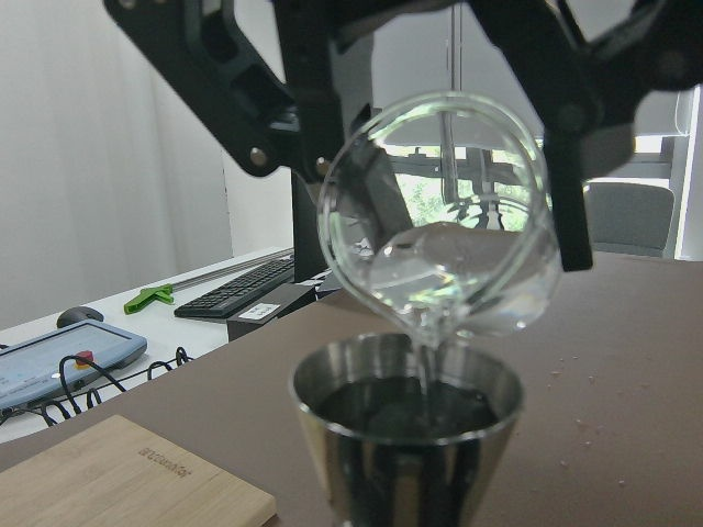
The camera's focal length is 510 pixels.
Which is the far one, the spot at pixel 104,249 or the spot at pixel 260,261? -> The spot at pixel 104,249
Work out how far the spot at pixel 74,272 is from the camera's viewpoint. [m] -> Approximately 2.52 meters
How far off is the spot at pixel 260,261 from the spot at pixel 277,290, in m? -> Approximately 0.50 meters
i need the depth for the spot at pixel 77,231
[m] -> Approximately 2.51 meters
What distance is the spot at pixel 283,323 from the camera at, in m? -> Approximately 0.84 meters
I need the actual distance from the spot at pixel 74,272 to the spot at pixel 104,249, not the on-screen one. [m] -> Approximately 0.19 meters
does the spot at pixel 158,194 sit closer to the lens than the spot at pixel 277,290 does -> Nope
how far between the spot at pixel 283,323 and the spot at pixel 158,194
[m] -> Approximately 1.91 meters
